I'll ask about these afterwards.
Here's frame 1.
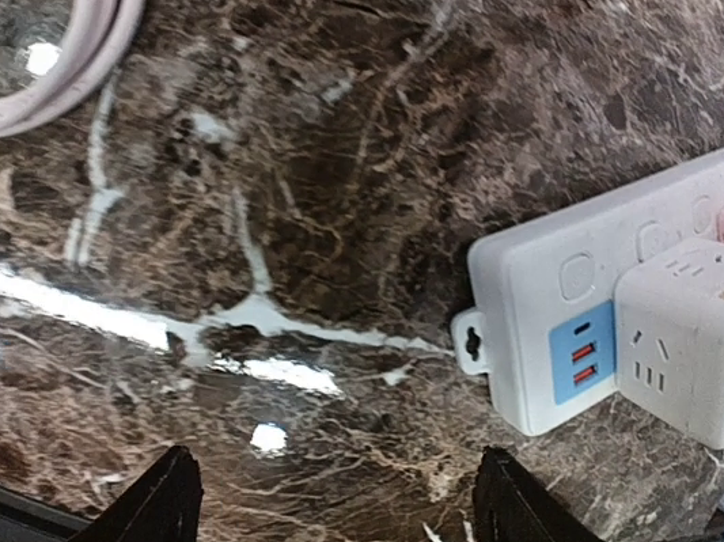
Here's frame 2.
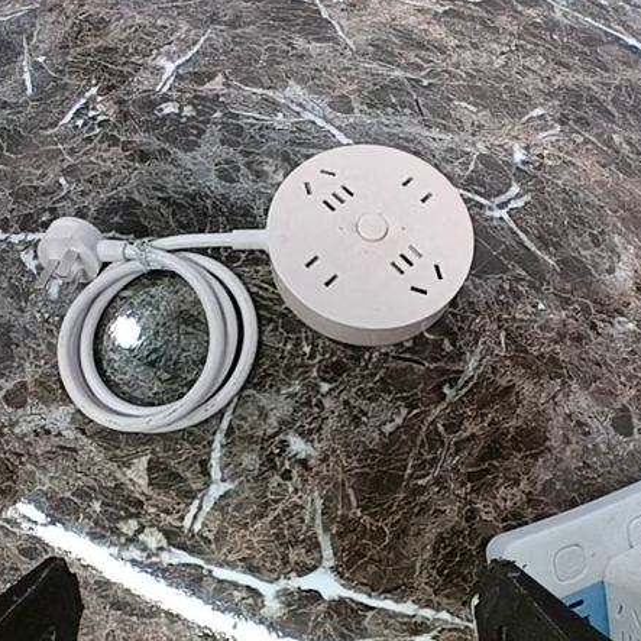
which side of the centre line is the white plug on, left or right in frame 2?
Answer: left
